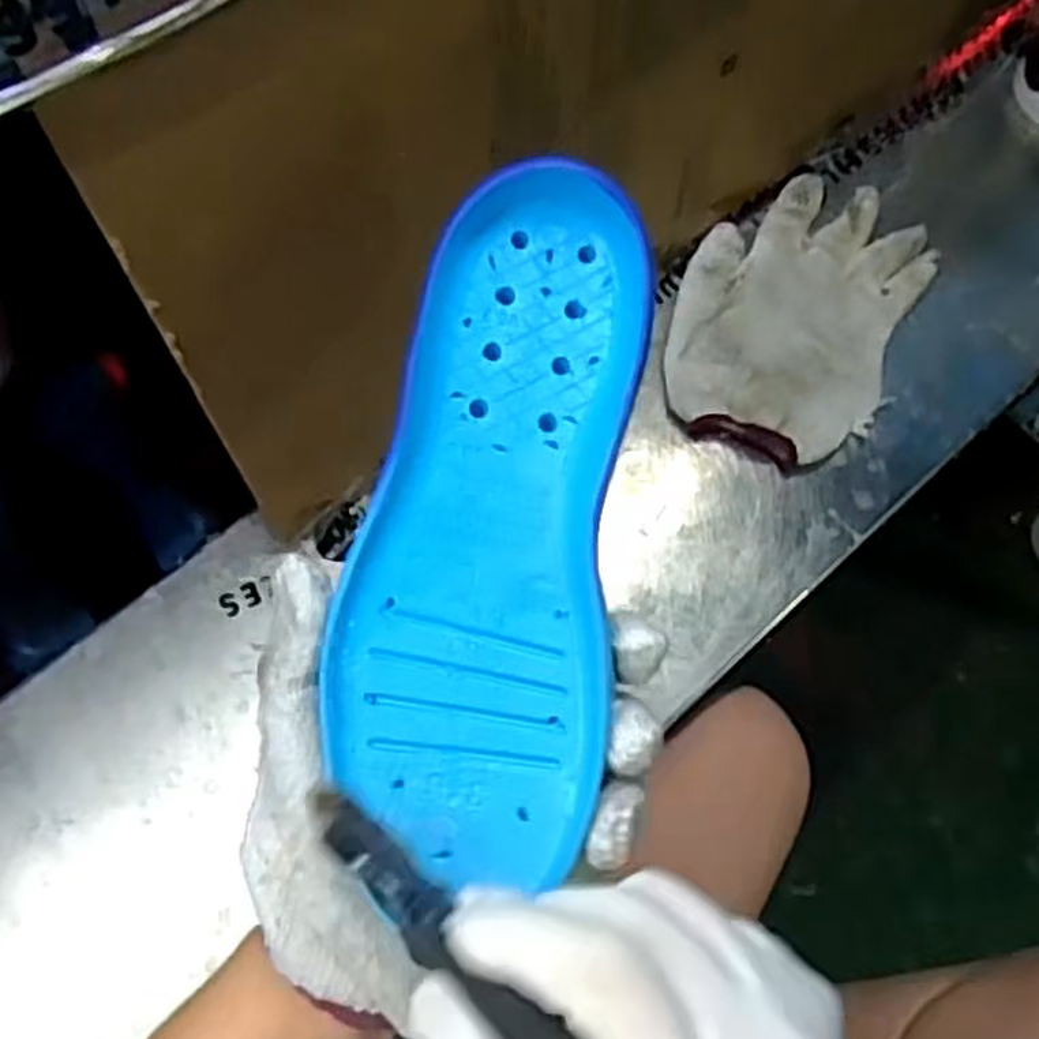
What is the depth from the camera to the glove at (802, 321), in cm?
60.3
